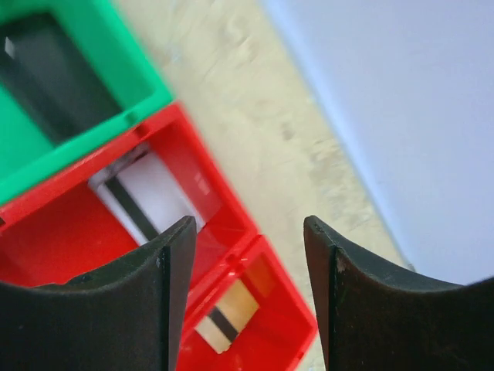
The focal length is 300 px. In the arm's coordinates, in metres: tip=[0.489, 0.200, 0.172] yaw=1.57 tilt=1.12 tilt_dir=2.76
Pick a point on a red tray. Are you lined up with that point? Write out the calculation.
Red tray: at (54, 255)
Where the gripper would land if lowered straight down: (151, 221)
Gap right in the image ≈ -0.070 m
Gap up in the image ≈ -0.025 m
Image right, in the arm's axes = (cos(yaw), sin(yaw)) = (cos(1.57), sin(1.57)) = (0.001, 1.000)
Image up, in the arm's axes = (-sin(yaw), cos(yaw)) = (-1.000, 0.001)
Move = gap right × image right + gap up × image up = -0.070 × (0.001, 1.000) + (-0.025) × (-1.000, 0.001) = (0.025, -0.070) m
Goal = tip + move = (0.489, 0.200) + (0.025, -0.070) = (0.514, 0.130) m
Length of the move = √(0.025² + (-0.070)²) = 0.074 m
Lined up (within 0.02 m)? 0.074 ≥ 0.02, so no
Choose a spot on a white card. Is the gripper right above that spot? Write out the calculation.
White card: at (150, 197)
Where the gripper would land if lowered straight down: (151, 221)
Gap right in the image ≈ -0.001 m
Gap up in the image ≈ 0.021 m
Image right, in the arm's axes = (cos(yaw), sin(yaw)) = (cos(1.57), sin(1.57)) = (0.001, 1.000)
Image up, in the arm's axes = (-sin(yaw), cos(yaw)) = (-1.000, 0.001)
Move = gap right × image right + gap up × image up = -0.001 × (0.001, 1.000) + 0.021 × (-1.000, 0.001) = (-0.021, -0.001) m
Goal = tip + move = (0.489, 0.200) + (-0.021, -0.001) = (0.468, 0.199) m
Length of the move = √((-0.021)² + (-0.001)²) = 0.021 m
Lined up (within 0.02 m)? 0.021 ≥ 0.02, so no
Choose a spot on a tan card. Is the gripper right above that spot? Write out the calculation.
Tan card: at (229, 311)
Where the gripper would land if lowered straight down: (151, 221)
Gap right in the image ≈ 0.085 m
Gap up in the image ≈ -0.092 m
Image right, in the arm's axes = (cos(yaw), sin(yaw)) = (cos(1.57), sin(1.57)) = (0.001, 1.000)
Image up, in the arm's axes = (-sin(yaw), cos(yaw)) = (-1.000, 0.001)
Move = gap right × image right + gap up × image up = 0.085 × (0.001, 1.000) + (-0.092) × (-1.000, 0.001) = (0.092, 0.085) m
Goal = tip + move = (0.489, 0.200) + (0.092, 0.085) = (0.581, 0.285) m
Length of the move = √(0.092² + 0.085²) = 0.125 m
Lined up (within 0.02 m)? 0.125 ≥ 0.02, so no
